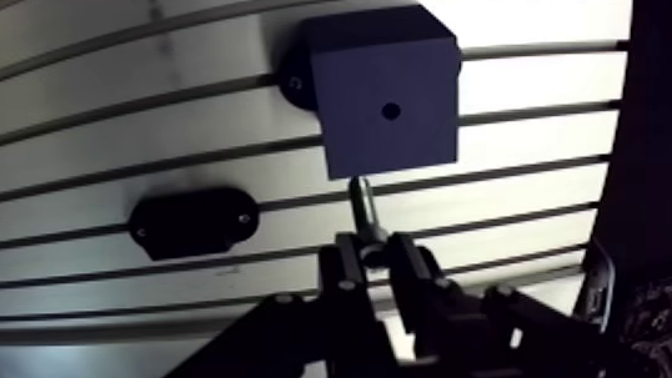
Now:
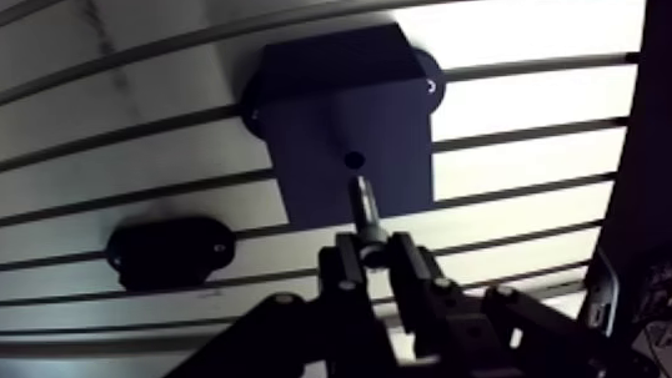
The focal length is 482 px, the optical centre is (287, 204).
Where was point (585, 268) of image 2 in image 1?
[583, 252]
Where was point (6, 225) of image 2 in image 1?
[27, 196]
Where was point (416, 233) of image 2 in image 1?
[429, 209]
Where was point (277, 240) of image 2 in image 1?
[300, 212]
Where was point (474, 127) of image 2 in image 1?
[484, 104]
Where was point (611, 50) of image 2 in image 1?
[604, 37]
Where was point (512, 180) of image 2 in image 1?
[517, 157]
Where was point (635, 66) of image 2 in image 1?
[625, 54]
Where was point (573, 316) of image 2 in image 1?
[573, 302]
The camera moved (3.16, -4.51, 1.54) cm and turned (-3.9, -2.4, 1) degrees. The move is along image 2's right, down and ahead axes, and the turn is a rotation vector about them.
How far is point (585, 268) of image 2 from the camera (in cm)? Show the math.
In image 1: (583, 252)
Lens distortion: too large to triangulate
Depth by eye ≈ 37.4 cm
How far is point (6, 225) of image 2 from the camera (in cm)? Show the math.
In image 1: (27, 196)
Lens distortion: too large to triangulate
Depth by eye ≈ 34.8 cm
